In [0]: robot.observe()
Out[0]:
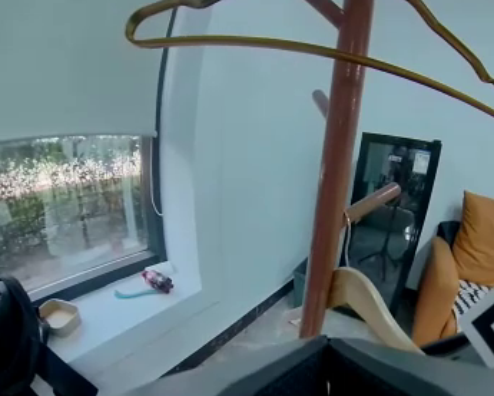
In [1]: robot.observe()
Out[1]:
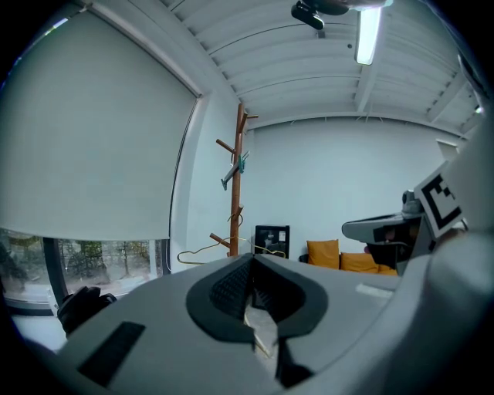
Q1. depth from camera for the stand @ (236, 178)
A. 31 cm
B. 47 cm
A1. B.

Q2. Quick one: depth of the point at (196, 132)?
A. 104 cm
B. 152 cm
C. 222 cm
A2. A.

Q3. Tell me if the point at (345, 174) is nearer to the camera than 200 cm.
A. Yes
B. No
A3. A.

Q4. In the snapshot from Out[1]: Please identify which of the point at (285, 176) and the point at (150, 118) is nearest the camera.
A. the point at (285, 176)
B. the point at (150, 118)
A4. B.

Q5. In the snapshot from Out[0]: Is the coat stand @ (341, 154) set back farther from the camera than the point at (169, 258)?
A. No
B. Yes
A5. A.

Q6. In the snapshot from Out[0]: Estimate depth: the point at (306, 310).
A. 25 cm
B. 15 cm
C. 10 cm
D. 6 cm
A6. A.

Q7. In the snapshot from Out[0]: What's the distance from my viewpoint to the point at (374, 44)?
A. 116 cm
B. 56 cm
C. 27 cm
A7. A.

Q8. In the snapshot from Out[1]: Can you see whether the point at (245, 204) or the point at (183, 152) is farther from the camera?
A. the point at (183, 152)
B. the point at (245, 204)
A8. B.

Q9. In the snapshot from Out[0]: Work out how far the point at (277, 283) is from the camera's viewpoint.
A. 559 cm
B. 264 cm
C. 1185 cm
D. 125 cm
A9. D.

